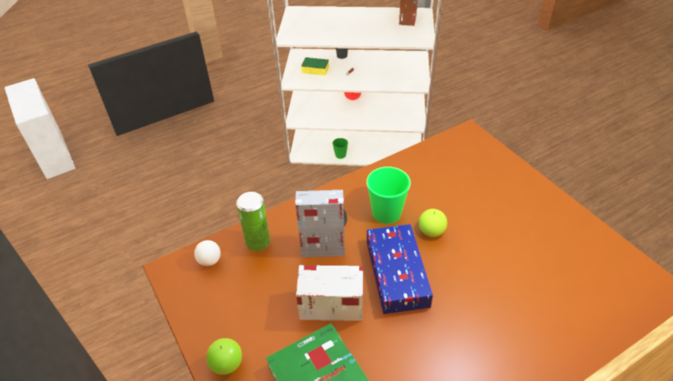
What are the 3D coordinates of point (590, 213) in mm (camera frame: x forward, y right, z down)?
(1228, 563, 50)

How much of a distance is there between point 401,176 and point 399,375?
424 millimetres

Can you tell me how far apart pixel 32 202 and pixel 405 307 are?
2074mm

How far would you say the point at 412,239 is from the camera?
1.134m

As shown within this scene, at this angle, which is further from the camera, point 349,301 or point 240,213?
point 240,213

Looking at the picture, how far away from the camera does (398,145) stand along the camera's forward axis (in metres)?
2.666

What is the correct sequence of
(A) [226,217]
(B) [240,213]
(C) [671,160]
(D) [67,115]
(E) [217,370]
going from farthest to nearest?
(D) [67,115]
(C) [671,160]
(A) [226,217]
(B) [240,213]
(E) [217,370]

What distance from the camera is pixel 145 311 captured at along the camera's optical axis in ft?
6.759

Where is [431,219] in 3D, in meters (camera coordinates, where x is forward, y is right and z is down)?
(1.157, 0.199, 0.061)

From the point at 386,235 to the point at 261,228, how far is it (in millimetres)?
258

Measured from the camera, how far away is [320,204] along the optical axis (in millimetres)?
1047

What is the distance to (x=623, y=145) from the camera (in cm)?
263.6

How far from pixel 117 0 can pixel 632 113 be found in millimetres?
3328

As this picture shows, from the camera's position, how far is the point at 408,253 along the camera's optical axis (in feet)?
3.636

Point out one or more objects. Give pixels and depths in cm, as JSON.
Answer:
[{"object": "cup", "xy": [387, 186], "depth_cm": 123.5}, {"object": "box", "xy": [330, 293], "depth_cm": 100.0}]

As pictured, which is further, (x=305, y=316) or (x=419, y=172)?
(x=419, y=172)

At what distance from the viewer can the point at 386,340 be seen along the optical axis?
1021 millimetres

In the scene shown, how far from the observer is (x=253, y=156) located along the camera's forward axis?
2.653 m
